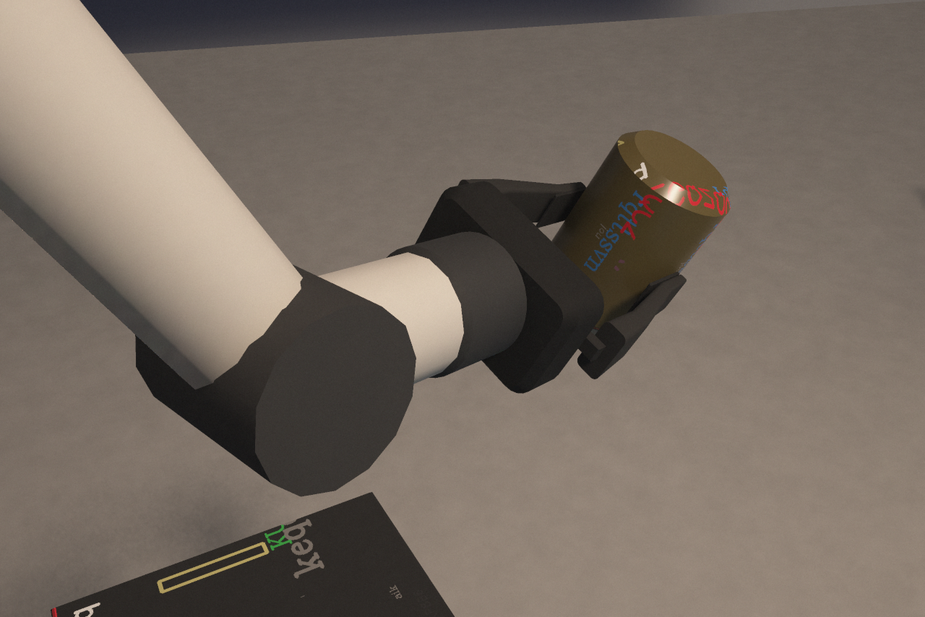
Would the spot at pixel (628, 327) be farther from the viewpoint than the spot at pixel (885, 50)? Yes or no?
No.
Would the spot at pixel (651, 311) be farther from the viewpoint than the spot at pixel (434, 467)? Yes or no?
No.
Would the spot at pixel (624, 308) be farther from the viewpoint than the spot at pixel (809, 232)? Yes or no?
No.
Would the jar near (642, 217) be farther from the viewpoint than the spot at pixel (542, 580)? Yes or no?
No.
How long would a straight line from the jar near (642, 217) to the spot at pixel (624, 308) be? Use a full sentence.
The distance separating the jar near (642, 217) and the spot at pixel (624, 308) is roughly 55 mm.
